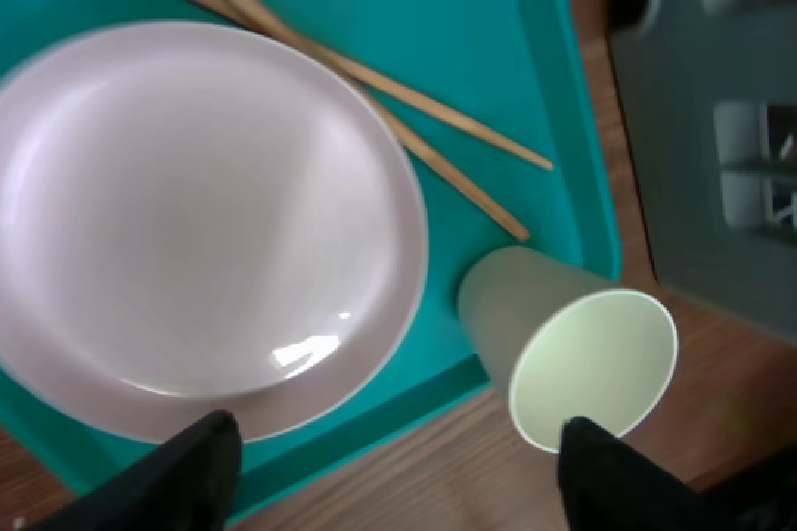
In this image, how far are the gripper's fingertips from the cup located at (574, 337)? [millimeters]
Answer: 145
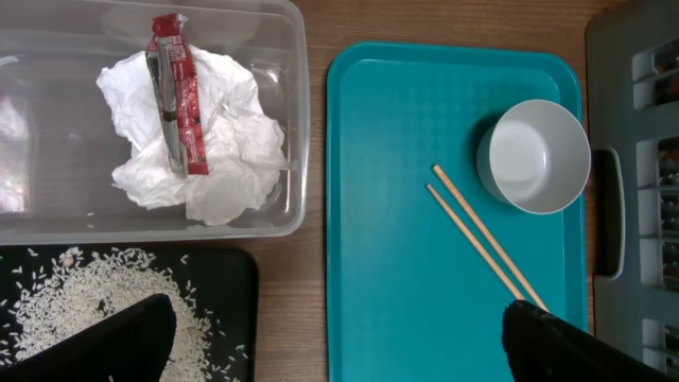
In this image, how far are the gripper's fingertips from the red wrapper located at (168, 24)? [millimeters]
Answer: 254
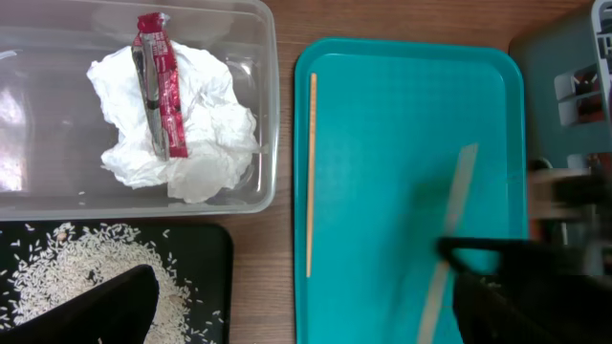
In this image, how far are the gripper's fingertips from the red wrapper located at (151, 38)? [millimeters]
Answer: 243
